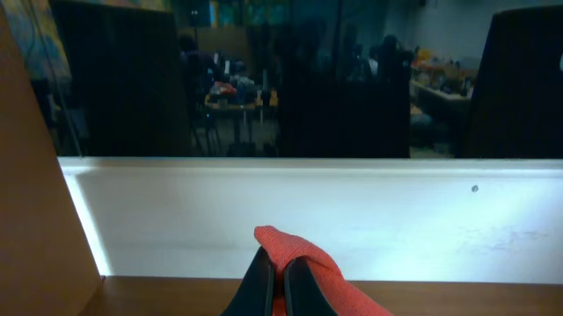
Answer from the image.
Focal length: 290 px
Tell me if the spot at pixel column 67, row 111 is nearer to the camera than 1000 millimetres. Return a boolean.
True
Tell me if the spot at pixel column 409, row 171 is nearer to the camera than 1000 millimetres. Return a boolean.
True
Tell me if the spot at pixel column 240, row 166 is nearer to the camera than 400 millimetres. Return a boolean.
False
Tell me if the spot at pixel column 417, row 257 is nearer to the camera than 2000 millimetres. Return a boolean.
True
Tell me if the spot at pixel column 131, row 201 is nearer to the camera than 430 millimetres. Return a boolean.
False
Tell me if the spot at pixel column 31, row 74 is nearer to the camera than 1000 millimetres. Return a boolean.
True
